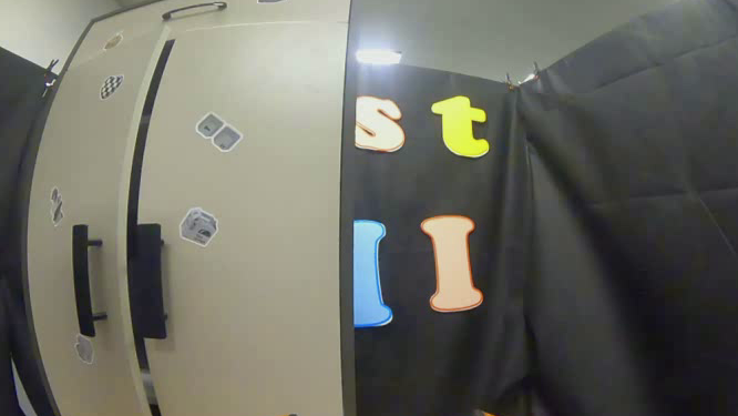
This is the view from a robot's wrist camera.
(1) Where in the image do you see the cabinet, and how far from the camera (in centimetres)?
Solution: 248,306, 37 centimetres
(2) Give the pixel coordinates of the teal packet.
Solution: no teal packet in this image
